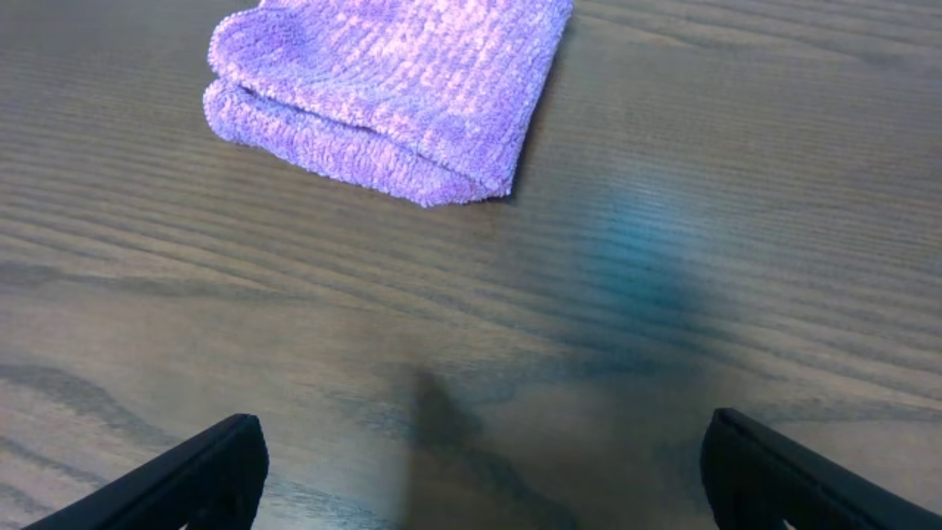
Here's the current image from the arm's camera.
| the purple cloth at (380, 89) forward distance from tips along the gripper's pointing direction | 15.7 cm |
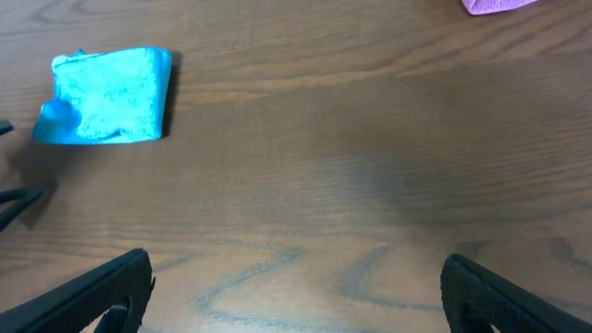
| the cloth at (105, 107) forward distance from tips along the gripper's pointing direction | 28.6 cm |
